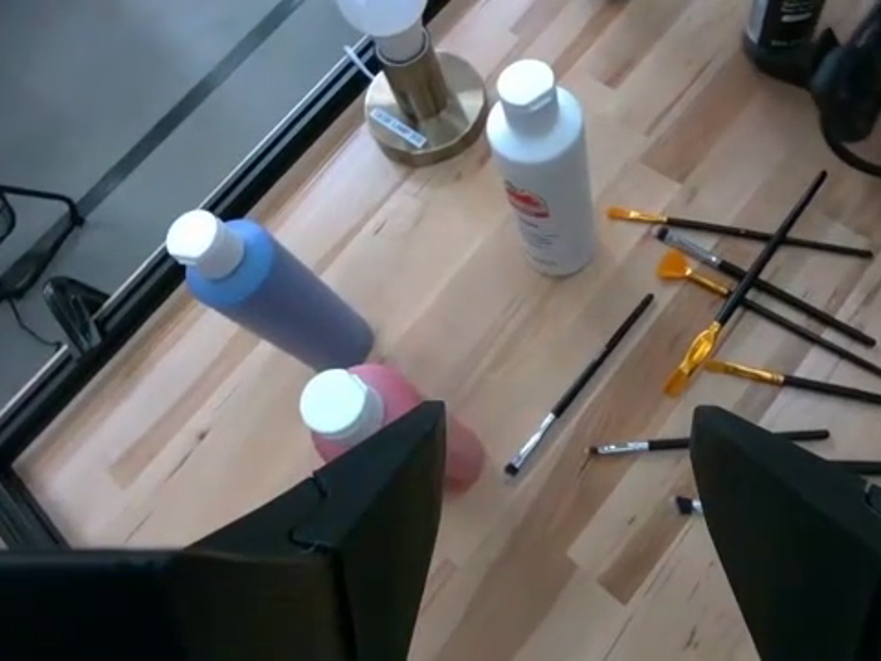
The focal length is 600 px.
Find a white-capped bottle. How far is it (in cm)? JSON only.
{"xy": [535, 120], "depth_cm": 28.0}
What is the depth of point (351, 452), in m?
0.086
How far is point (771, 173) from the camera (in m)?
0.412
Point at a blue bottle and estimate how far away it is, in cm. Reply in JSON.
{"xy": [248, 281], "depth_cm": 29.7}
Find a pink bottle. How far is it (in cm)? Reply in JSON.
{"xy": [358, 397], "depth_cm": 23.5}
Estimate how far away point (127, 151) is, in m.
1.732
